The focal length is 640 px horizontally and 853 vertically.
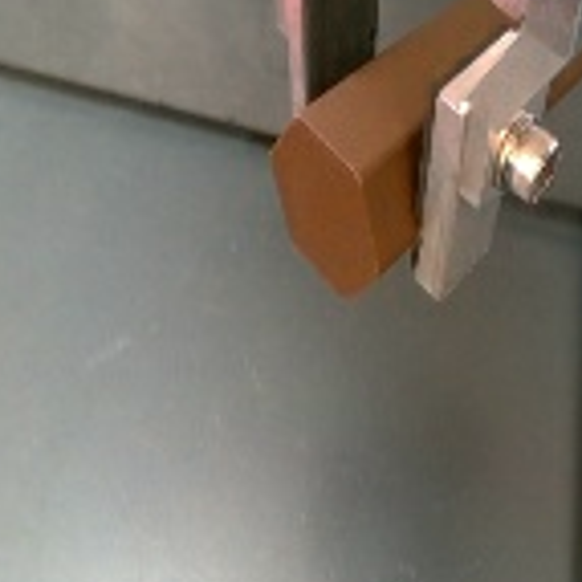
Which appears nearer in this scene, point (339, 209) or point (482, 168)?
point (482, 168)

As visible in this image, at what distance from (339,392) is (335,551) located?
0.044 metres

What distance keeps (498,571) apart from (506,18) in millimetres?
126

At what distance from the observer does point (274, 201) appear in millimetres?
273

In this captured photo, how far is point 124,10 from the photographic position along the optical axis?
289mm

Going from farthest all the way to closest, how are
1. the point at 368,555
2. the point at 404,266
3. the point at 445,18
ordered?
the point at 404,266
the point at 368,555
the point at 445,18

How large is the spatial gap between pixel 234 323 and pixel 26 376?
0.076 metres

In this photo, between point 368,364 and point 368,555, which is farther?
point 368,364

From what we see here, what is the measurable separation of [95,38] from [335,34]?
186 mm

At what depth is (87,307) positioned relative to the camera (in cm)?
25.2

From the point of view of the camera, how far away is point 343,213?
12.8cm

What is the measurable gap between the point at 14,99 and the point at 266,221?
0.132 meters

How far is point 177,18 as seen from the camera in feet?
0.931

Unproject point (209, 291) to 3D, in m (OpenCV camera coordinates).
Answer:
(-0.031, 0.000, 0.253)

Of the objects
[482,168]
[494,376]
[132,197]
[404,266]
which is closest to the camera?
[482,168]

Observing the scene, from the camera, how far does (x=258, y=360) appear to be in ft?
0.779

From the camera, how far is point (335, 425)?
223mm

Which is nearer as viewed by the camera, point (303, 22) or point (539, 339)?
point (303, 22)

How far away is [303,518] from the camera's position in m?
0.208

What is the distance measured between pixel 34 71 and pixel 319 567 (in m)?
0.219

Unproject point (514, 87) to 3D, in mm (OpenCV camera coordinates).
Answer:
(38, -26, 107)

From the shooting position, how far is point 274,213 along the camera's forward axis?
0.270m

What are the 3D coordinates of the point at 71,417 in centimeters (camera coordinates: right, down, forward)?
(-7.7, 3.4, 23.0)
